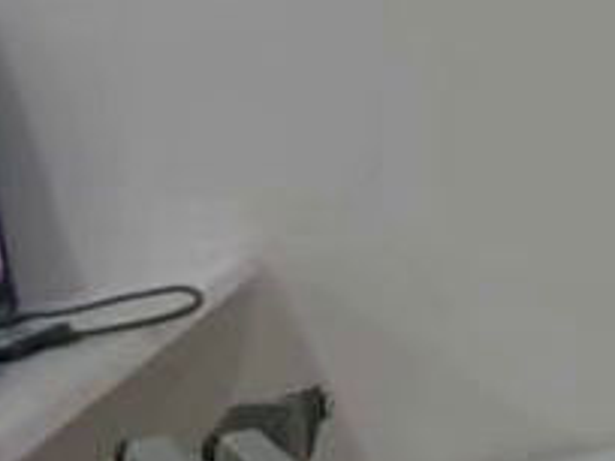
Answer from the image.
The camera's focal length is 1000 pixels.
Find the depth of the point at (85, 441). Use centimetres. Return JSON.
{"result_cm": 86.3}
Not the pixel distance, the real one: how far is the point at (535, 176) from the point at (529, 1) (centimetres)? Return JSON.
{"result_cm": 12.5}
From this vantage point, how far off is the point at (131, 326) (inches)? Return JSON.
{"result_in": 25.1}
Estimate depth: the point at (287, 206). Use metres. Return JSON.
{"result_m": 0.769}
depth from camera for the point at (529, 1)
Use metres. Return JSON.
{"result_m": 0.679}
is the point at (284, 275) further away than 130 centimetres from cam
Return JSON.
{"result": false}
